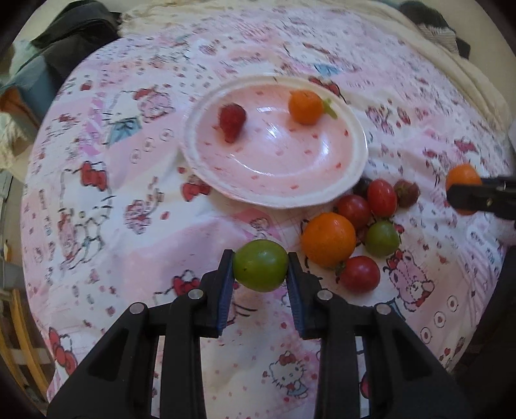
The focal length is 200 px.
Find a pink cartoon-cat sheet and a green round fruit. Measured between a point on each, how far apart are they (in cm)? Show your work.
Pink cartoon-cat sheet: at (121, 224), depth ≈ 15.6 cm
Green round fruit: at (260, 264), depth ≈ 10.2 cm
Offset in the image plane ≈ 13.3 cm
Depth offset = 15.6 - 10.2 = 5.4 cm
Straight-line distance = √(offset in the image plane² + depth offset²) = √(13.3² + 5.4²) = 14.4 cm
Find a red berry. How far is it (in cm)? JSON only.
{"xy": [232, 117], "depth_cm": 19.3}
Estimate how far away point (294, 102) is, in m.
0.205
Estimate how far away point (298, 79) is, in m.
0.227
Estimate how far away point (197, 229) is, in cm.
14.9
